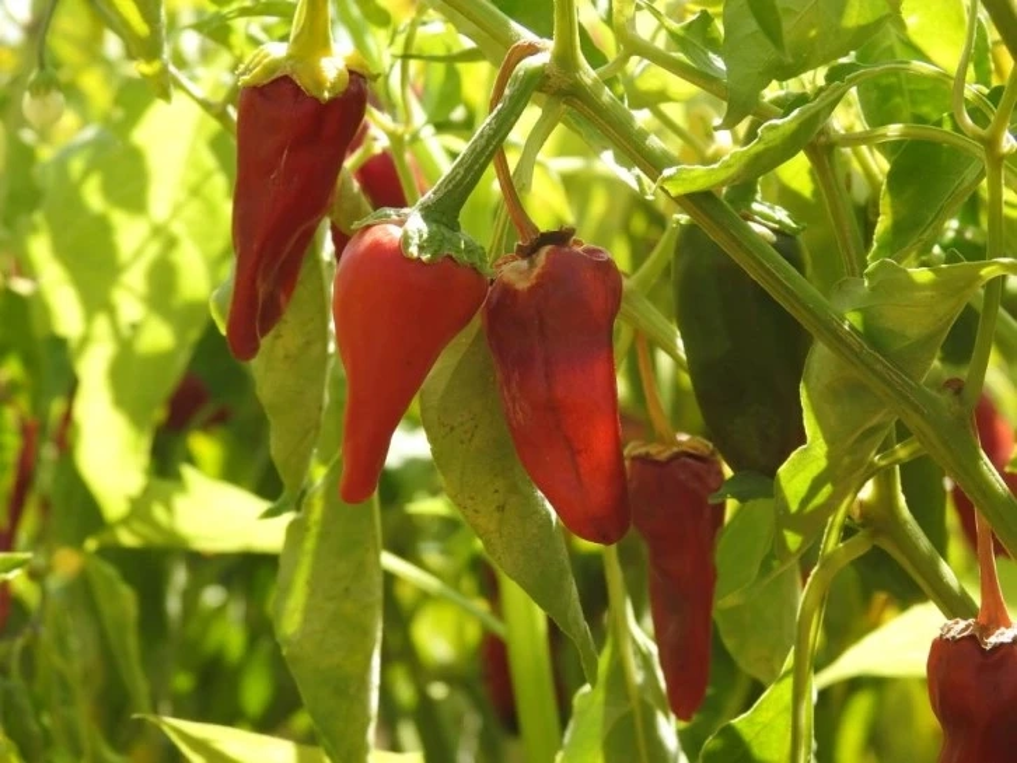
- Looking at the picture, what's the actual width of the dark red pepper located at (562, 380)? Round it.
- 0.02 meters
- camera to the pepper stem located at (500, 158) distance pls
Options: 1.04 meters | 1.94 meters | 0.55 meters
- 0.55 meters
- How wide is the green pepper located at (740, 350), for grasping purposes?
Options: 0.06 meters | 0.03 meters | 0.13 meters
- 0.03 meters
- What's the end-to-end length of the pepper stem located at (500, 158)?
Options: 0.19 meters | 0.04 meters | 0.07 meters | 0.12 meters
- 0.04 meters
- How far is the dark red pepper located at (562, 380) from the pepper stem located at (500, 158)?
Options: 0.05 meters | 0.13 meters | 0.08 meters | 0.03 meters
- 0.05 meters
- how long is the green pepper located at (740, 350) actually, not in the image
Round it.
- 0.06 meters
